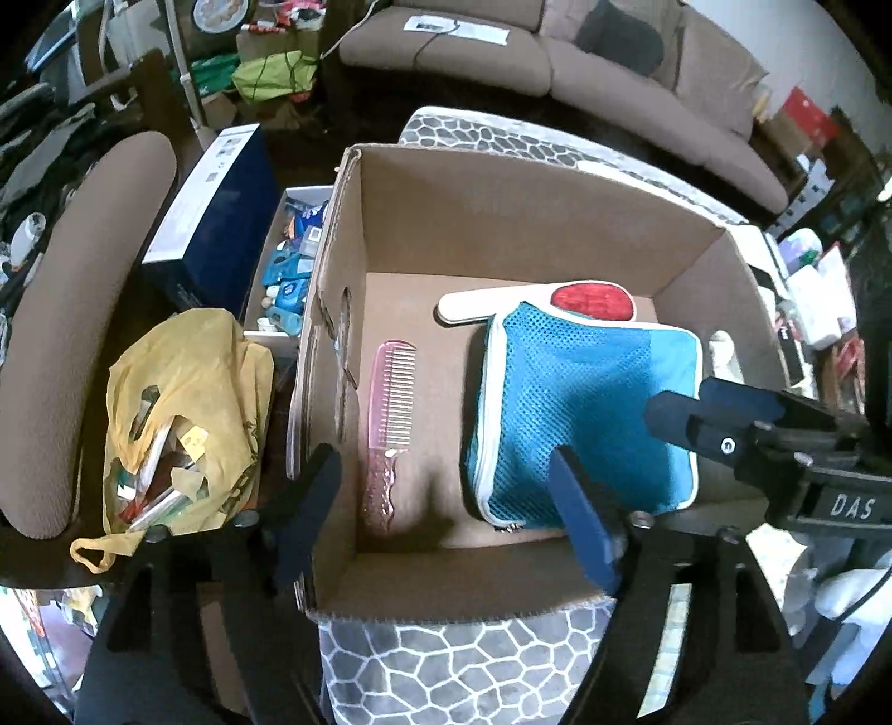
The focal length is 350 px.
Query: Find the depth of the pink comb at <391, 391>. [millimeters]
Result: 273 mm
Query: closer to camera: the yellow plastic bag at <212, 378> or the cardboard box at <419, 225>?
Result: the cardboard box
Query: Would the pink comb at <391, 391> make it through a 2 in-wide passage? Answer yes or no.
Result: yes
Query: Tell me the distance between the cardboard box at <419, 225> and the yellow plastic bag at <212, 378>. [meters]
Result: 0.334 m
